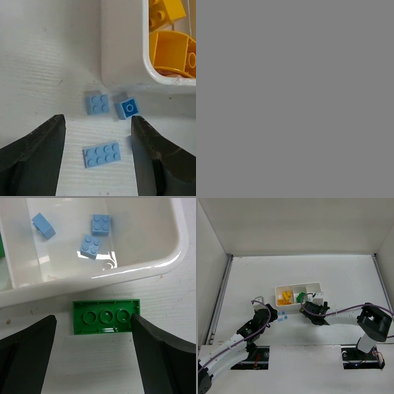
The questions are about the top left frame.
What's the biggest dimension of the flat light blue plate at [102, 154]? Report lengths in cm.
3.2 centimetres
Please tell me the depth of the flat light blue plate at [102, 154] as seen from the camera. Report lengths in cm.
22.2 centimetres
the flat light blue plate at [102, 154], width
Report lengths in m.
0.017 metres
